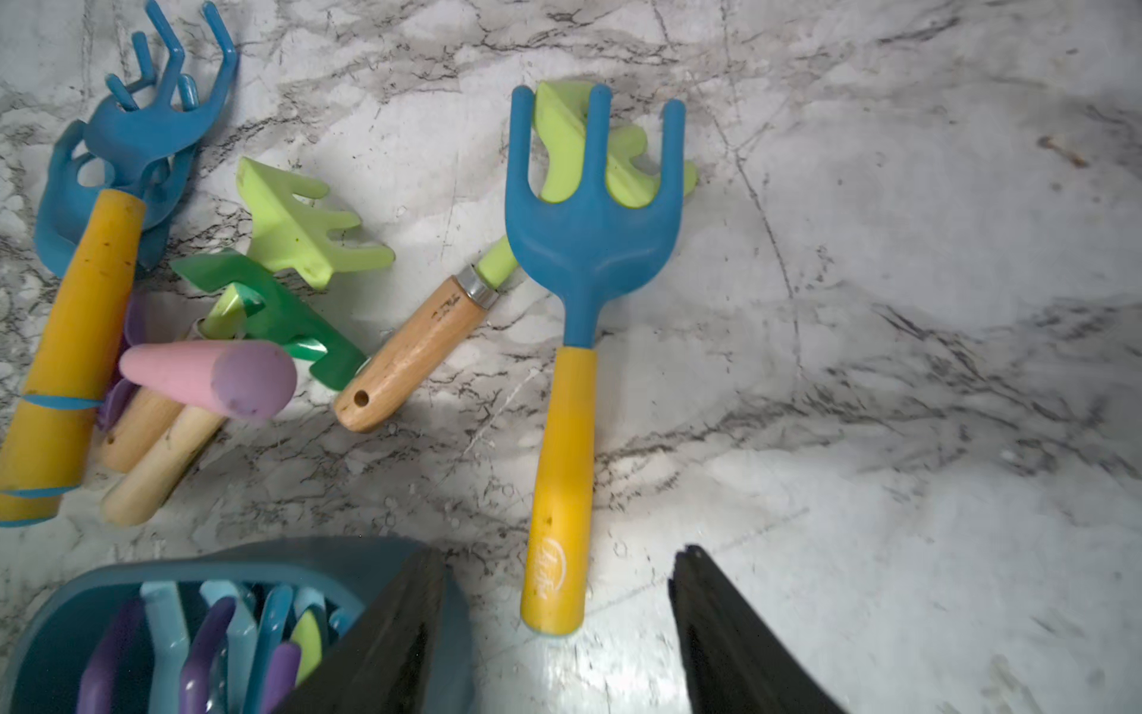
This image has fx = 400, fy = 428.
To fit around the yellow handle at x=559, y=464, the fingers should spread twenty-three millimetres.
